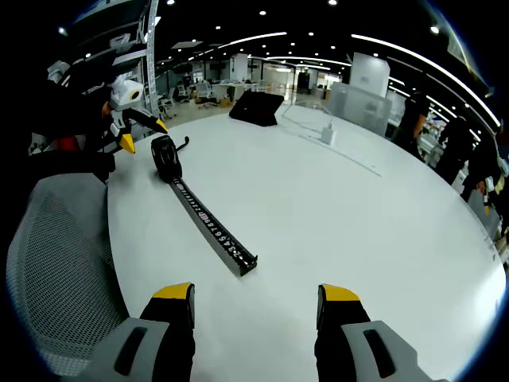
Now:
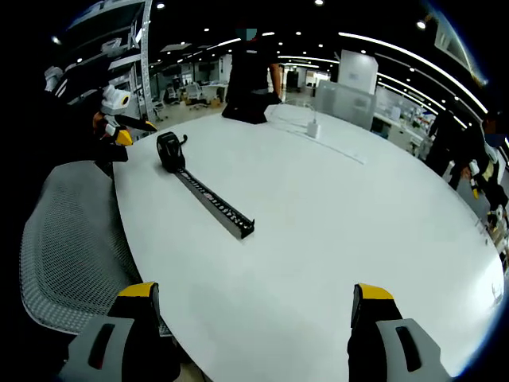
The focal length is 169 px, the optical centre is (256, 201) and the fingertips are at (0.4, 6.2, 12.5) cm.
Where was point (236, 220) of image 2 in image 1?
[235, 253]
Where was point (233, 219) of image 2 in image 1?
[231, 251]
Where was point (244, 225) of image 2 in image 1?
[244, 260]
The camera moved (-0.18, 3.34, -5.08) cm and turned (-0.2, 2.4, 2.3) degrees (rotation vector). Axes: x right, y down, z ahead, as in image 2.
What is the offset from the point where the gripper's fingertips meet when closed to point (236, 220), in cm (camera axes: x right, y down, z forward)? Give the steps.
Same point in image 1: (235, 253)
Lens distortion: small
Without the rotation = (235, 253) rotated by (0.2, -2.4, -2.3) degrees = (230, 254)
Parallax in y = 254 - 220 = 34 px
Pixels from centre = 254 - 201 = 53 px
Depth = (focal length * move down - pixels from centre * move ahead) / parallax = (169 * 3.34 - 53 * (-5.08)) / 34 = (564.46 - (-269.24)) / 34 = 833.7 / 34 = 24.5 cm
Right of the camera = (x - centre x) * depth / focal length = (236 - 256) * 24.5 / 169 = -2.9 cm
Down from the camera = (y - centre y) * depth / focal length = (220 - 201) * 24.5 / 169 = 2.8 cm
From the fingertips = (right, down, depth) - fingertips = (-2.9, 2.8, 24.5) - (0.4, 6.2, 12.5) = (-3.3, -3.4, 12.0) cm
Is that point where the fingertips would close? no
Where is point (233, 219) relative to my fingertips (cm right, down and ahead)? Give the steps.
Same point in image 1: (231, 251)
Lens distortion: small
Without the rotation = (231, 251) rotated by (0.2, -2.4, -2.3) degrees = (226, 252)
Parallax in y = 252 - 219 = 33 px
Pixels from centre = 252 - 201 = 51 px
Depth = (focal length * move down - pixels from centre * move ahead) / parallax = (169 * 3.34 - 51 * (-5.08)) / 33 = (564.46 - (-259.08)) / 33 = 823.54 / 33 = 25.0 cm
Right of the camera = (x - centre x) * depth / focal length = (233 - 256) * 25.0 / 169 = -3.4 cm
Down from the camera = (y - centre y) * depth / focal length = (219 - 201) * 25.0 / 169 = 2.7 cm
From the fingertips = (right, down, depth) - fingertips = (-3.4, 2.7, 25.0) - (0.4, 6.2, 12.5) = (-3.8, -3.5, 12.5) cm
Is that point where the fingertips would close? no
